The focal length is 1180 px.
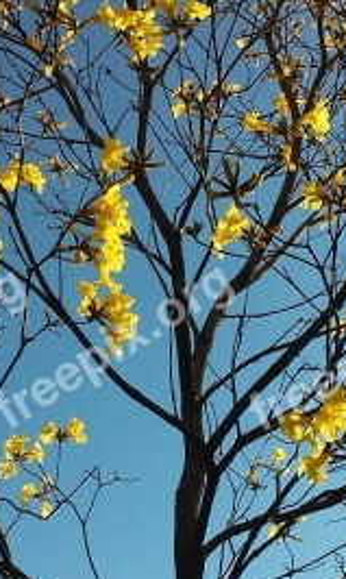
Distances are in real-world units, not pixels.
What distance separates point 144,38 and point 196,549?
1.58m

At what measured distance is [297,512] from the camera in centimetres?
301

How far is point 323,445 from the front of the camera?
2.77 meters

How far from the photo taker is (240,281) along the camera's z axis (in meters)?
3.83

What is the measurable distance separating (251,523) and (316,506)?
18 cm

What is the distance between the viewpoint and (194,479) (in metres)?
3.45

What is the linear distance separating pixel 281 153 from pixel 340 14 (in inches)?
19.6

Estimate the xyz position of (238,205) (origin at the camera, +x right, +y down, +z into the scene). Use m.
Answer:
(0.17, -0.21, 3.11)

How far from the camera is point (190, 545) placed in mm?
3258

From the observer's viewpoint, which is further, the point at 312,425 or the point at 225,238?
the point at 225,238

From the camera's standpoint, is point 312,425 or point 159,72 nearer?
point 312,425

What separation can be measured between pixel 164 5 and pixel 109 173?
2.73 ft

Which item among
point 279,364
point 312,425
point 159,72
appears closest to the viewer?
point 312,425

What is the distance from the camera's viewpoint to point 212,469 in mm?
3163

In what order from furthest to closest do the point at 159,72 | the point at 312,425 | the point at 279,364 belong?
1. the point at 159,72
2. the point at 279,364
3. the point at 312,425

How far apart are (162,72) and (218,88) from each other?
1.17 feet

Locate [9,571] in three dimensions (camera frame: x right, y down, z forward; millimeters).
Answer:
(-418, 718, 2972)

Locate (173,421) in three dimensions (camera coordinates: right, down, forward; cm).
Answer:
(0, 38, 338)

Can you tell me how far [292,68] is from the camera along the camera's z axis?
398 centimetres

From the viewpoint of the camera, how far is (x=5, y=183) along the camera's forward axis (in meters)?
3.39

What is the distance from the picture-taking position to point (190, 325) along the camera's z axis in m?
3.62

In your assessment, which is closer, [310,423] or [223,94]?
[310,423]

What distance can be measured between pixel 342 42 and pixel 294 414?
1.66 m
